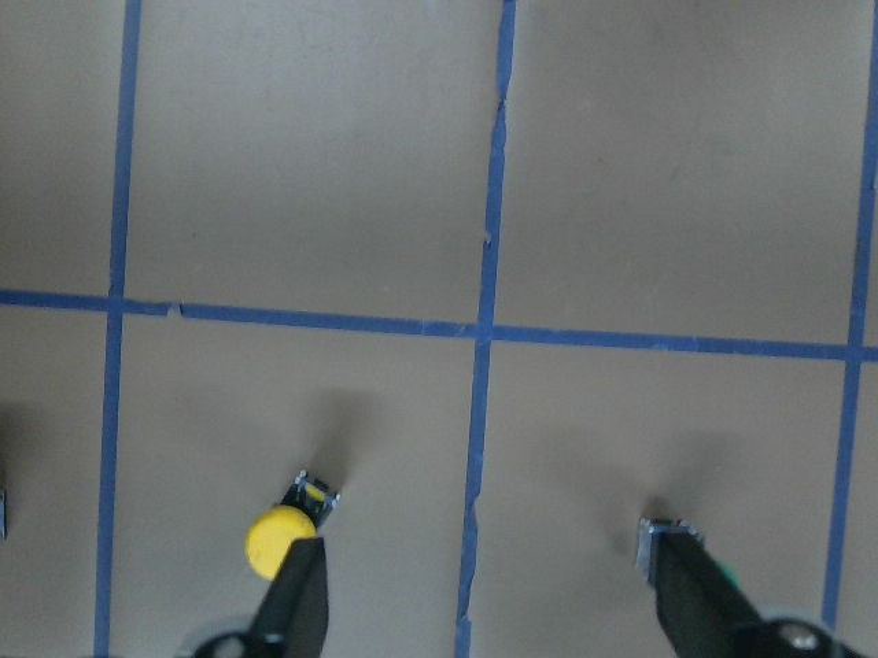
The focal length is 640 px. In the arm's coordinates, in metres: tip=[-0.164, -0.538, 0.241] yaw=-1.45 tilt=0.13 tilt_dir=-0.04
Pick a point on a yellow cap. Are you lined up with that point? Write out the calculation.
Yellow cap: pixel (284, 524)
Going straight down, the gripper lands at: (456, 429)
Error right in the picture ≈ -0.098 m
Error up in the picture ≈ -0.041 m
Picture right, in the arm's axes = (cos(yaw), sin(yaw)) = (cos(-1.45), sin(-1.45)) = (0.121, -0.993)
Picture up, in the arm's axes = (-sin(yaw), cos(yaw)) = (0.993, 0.121)
Move = error right * picture right + error up * picture up = -0.098 * (0.121, -0.993) + (-0.041) * (0.993, 0.121) = (-0.053, 0.092) m
Goal = tip + move = (-0.164, -0.538) + (-0.053, 0.092) = (-0.217, -0.446) m
Length of the move = sqrt((-0.053)^2 + 0.092^2) = 0.106 m
Lined up (within 0.02 m)? 0.106 >= 0.02, so no
